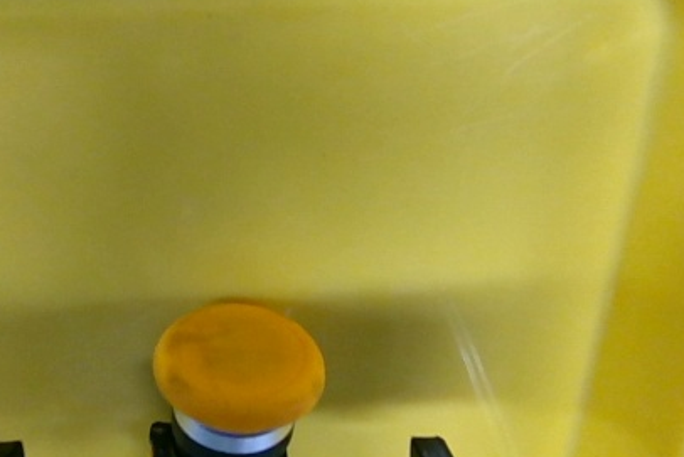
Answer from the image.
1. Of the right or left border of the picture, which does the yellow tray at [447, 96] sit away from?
left
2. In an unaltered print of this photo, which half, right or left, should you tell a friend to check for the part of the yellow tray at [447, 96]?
right
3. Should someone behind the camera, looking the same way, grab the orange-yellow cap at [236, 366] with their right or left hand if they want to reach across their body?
right
